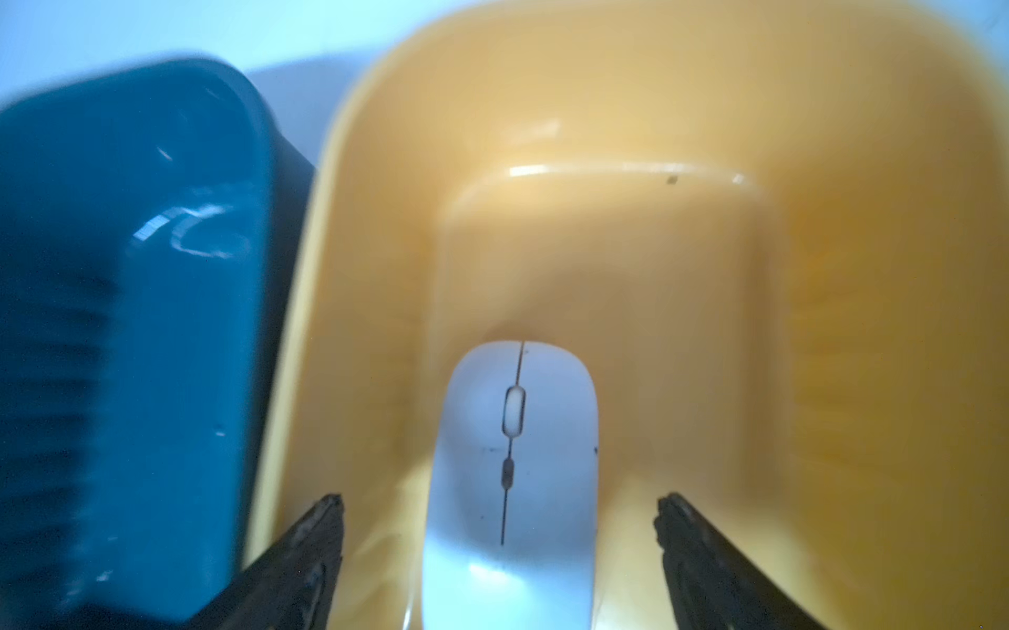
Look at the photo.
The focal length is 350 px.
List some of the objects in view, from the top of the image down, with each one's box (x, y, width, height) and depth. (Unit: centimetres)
yellow plastic bin: [249, 0, 760, 630]; 13.4 cm
white computer mouse: [421, 341, 177, 289]; 11.0 cm

